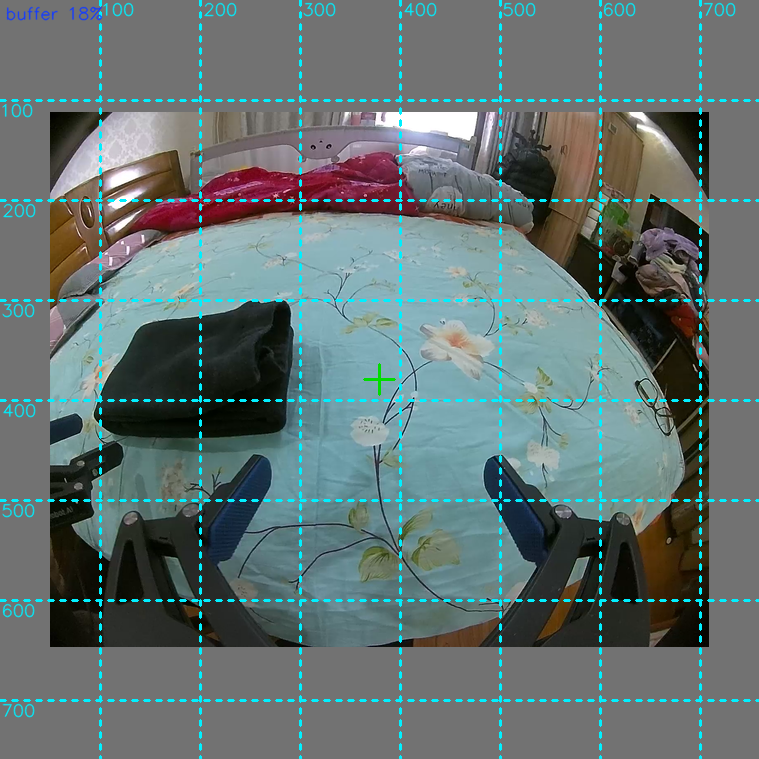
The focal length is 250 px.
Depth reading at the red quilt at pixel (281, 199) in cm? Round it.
72

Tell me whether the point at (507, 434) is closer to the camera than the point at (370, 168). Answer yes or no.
Yes

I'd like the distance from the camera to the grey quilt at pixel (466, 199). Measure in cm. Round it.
80

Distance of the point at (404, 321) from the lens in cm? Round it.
34

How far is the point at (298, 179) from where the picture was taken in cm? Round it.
88

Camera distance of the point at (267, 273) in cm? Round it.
42

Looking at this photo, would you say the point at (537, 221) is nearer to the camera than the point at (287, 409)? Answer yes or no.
No

